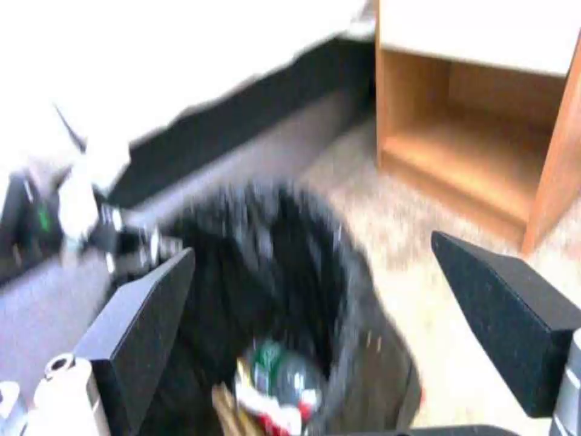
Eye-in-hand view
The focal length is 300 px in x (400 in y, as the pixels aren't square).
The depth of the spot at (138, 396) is 8.2 cm.
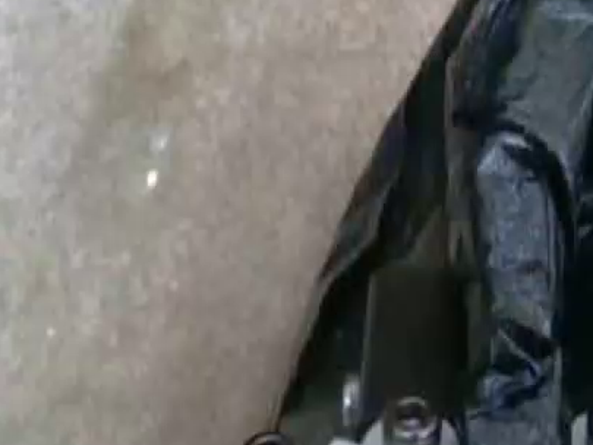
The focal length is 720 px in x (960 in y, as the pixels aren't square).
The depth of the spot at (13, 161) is 37.5 cm.
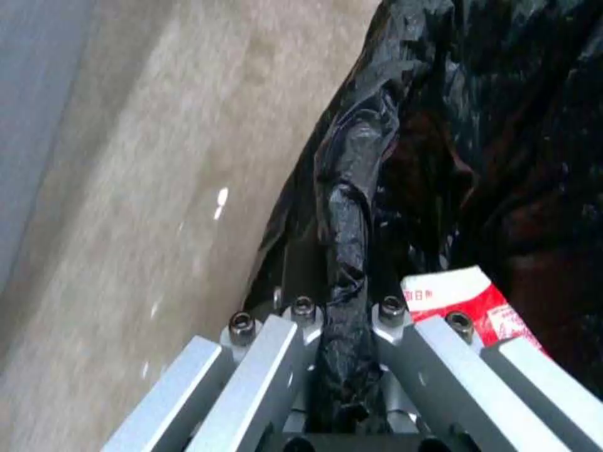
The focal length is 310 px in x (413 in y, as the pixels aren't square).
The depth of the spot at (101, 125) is 38.9 cm.
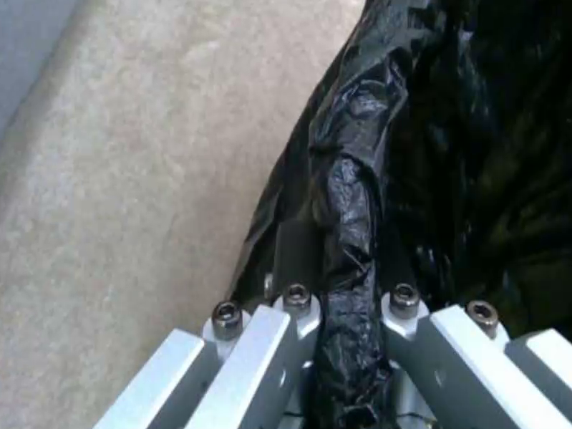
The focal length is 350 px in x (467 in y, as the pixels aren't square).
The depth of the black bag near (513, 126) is 18.9 cm.
